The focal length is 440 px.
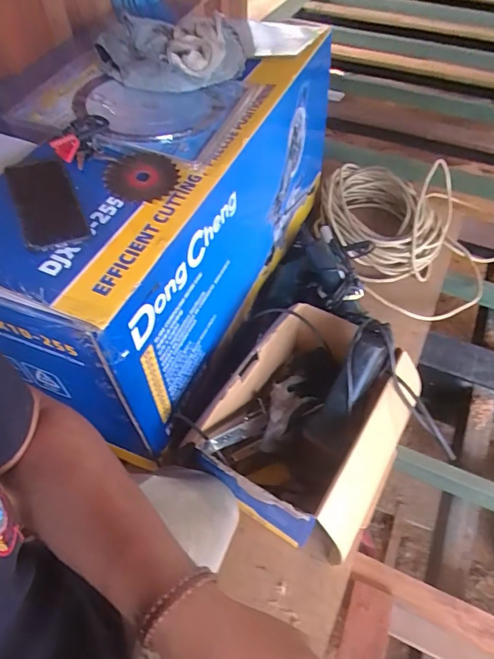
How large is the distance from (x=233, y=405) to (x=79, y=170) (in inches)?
16.80

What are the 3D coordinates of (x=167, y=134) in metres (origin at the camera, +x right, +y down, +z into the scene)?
(-0.124, -0.303, 0.702)

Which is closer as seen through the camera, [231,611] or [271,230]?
[231,611]

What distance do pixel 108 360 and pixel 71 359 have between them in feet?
0.203

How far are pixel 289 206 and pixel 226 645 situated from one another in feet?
3.081

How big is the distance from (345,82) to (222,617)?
7.211ft

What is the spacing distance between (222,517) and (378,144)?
4.970 ft

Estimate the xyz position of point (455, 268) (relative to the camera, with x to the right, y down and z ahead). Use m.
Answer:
(0.534, -0.155, 1.141)

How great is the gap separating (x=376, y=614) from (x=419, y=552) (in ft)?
3.403

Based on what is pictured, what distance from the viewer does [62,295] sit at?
492 millimetres

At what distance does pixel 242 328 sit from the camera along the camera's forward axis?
962 millimetres

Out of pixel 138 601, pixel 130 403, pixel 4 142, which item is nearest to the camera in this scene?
pixel 138 601

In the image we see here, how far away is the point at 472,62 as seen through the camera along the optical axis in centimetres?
186.7

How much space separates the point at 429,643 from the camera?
0.664m

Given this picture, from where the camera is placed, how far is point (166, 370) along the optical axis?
667 mm

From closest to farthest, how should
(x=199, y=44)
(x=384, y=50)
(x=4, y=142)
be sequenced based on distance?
1. (x=4, y=142)
2. (x=199, y=44)
3. (x=384, y=50)

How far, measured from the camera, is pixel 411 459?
2.784ft

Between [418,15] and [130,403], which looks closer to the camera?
[130,403]

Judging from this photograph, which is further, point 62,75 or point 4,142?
point 62,75

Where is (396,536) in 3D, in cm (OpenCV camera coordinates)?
(53.3, 73.6, 155.6)

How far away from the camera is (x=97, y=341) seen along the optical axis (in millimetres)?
488

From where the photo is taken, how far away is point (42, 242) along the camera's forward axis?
529 mm

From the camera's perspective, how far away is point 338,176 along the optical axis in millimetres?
1268
